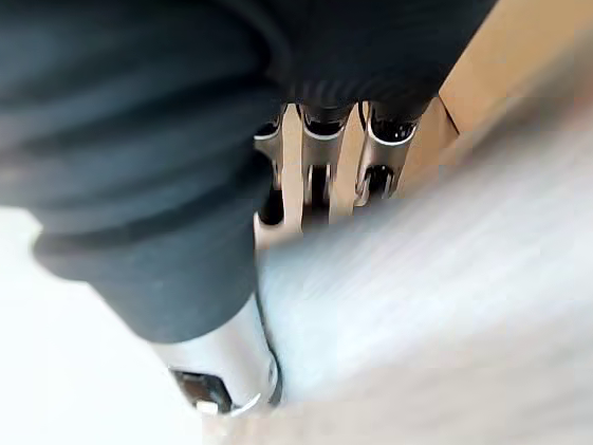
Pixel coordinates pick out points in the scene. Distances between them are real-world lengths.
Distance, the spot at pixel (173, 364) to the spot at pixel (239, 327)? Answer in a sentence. The real-world distance between the spot at pixel (173, 364) and the spot at pixel (239, 327) is approximately 1.8 cm.
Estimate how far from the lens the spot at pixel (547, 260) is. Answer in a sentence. The distance from the camera to the spot at pixel (547, 260) is 8.2 cm.
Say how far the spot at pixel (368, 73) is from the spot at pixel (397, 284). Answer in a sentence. The spot at pixel (368, 73) and the spot at pixel (397, 284) are 5.5 cm apart.
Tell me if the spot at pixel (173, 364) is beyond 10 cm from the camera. No.
